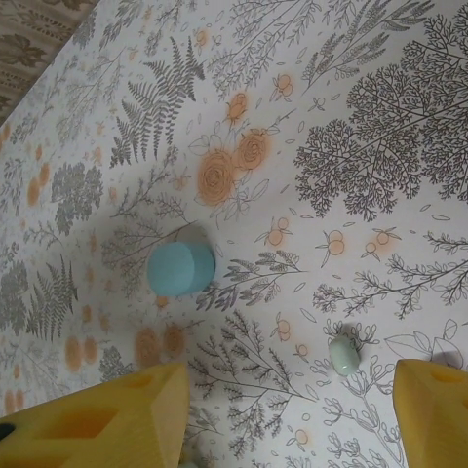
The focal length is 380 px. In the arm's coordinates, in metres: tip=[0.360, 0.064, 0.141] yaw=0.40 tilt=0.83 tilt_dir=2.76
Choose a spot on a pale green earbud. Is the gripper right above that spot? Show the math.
Pale green earbud: at (344, 355)
Where the gripper would land: (441, 323)
Offset right in the picture ~ -0.052 m
Offset up in the picture ~ -0.019 m
Picture right, in the arm's axes = (cos(yaw), sin(yaw)) = (cos(0.40), sin(0.40)) = (0.921, 0.389)
Picture up, in the arm's axes = (-sin(yaw), cos(yaw)) = (-0.389, 0.921)
Move = offset right * picture right + offset up * picture up = -0.052 * (0.921, 0.389) + (-0.019) * (-0.389, 0.921) = (-0.041, -0.038) m
New position = tip + move = (0.360, 0.064) + (-0.041, -0.038) = (0.319, 0.026) m
Distance to move = sqrt((-0.041)**2 + (-0.038)**2) = 0.056 m
Lined up (within 0.02 m)? 0.056 >= 0.02, so no
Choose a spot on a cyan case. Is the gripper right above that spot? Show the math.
Cyan case: at (181, 268)
Where the gripper would land: (441, 323)
Offset right in the picture ~ -0.175 m
Offset up in the picture ~ 0.032 m
Picture right, in the arm's axes = (cos(yaw), sin(yaw)) = (cos(0.40), sin(0.40)) = (0.921, 0.389)
Picture up, in the arm's axes = (-sin(yaw), cos(yaw)) = (-0.389, 0.921)
Move = offset right * picture right + offset up * picture up = -0.175 * (0.921, 0.389) + 0.032 * (-0.389, 0.921) = (-0.174, -0.039) m
New position = tip + move = (0.360, 0.064) + (-0.174, -0.039) = (0.186, 0.025) m
Distance to move = sqrt((-0.174)**2 + (-0.039)**2) = 0.178 m
Lined up (within 0.02 m)? 0.178 >= 0.02, so no
